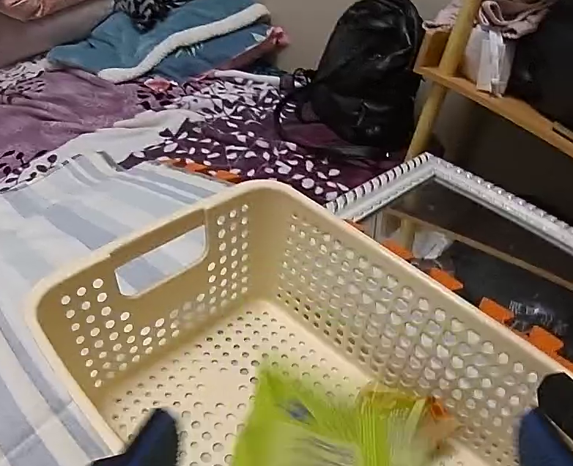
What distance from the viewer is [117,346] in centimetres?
27.2

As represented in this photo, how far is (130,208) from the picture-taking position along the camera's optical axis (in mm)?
483

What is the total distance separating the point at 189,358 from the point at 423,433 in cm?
16.9

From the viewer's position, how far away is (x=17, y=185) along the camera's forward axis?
631mm

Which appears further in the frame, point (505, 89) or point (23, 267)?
point (505, 89)

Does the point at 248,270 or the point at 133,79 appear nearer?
the point at 248,270

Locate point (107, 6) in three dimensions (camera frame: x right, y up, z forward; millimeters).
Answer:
(-526, 656, 1111)

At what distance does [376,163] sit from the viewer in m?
0.789

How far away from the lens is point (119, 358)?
27.7 centimetres

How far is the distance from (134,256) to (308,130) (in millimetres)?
664

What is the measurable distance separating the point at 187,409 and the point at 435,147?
83.0cm

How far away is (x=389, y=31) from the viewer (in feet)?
2.560

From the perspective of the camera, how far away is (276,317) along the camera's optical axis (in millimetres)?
351

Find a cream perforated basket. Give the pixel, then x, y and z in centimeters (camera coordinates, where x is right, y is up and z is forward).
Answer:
[143, 308], at (-9.2, -4.6, 27.4)

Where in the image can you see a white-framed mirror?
(532,279)

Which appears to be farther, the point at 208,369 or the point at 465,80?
the point at 465,80

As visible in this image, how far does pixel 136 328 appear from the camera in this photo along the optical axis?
278 mm

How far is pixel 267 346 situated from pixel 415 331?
11.3 centimetres

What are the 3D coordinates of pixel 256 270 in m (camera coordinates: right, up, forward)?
(-0.023, -0.028, 0.347)
